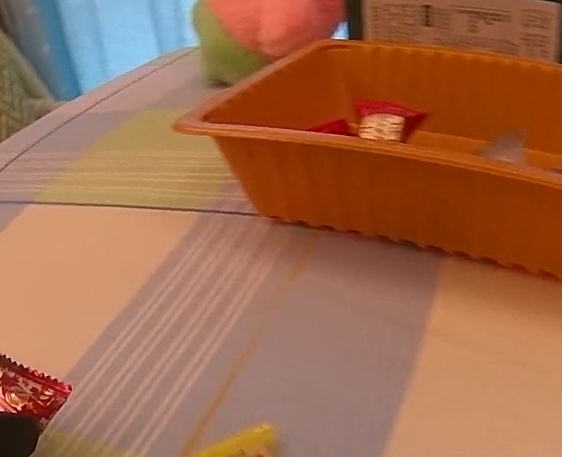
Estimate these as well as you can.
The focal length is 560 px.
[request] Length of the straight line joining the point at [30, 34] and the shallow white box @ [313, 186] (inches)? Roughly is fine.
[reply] not in the image
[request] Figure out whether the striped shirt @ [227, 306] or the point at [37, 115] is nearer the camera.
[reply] striped shirt not found
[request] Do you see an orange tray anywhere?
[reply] yes
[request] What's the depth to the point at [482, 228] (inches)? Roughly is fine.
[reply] 10 inches
